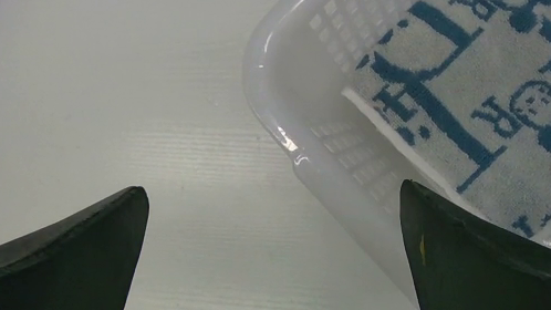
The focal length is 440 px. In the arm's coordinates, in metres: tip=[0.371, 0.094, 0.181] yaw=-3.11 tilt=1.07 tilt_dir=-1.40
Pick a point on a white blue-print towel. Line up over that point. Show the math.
White blue-print towel: at (502, 84)
Where the gripper would land: (334, 205)
Offset right in the image ≈ 0.099 m
Offset up in the image ≈ 0.061 m
Image right, in the arm's axes = (cos(yaw), sin(yaw)) = (cos(-3.11), sin(-3.11)) = (-1.000, -0.032)
Image up, in the arm's axes = (-sin(yaw), cos(yaw)) = (0.032, -1.000)
Move = offset right · image right + offset up · image up = 0.099 · (-1.000, -0.032) + 0.061 · (0.032, -1.000) = (-0.097, -0.064) m
Goal = tip + move = (0.371, 0.094) + (-0.097, -0.064) = (0.274, 0.030) m
Length of the move = √((-0.097)² + (-0.064)²) = 0.116 m
Already lined up (within 0.02 m)? 0.116 ≥ 0.02, so no
